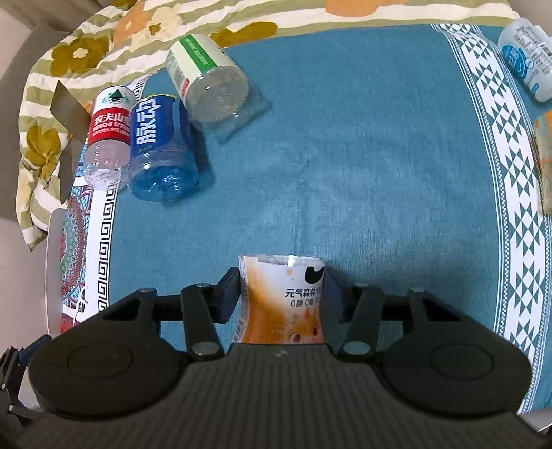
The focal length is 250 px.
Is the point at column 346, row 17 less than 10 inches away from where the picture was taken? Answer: No
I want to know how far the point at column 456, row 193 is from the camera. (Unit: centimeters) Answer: 16 centimeters
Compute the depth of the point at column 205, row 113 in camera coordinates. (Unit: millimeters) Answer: 215 millimeters
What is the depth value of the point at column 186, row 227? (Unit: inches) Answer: 9 inches
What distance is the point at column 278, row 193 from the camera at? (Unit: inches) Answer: 8 inches
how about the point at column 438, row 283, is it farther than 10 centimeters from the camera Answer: Yes
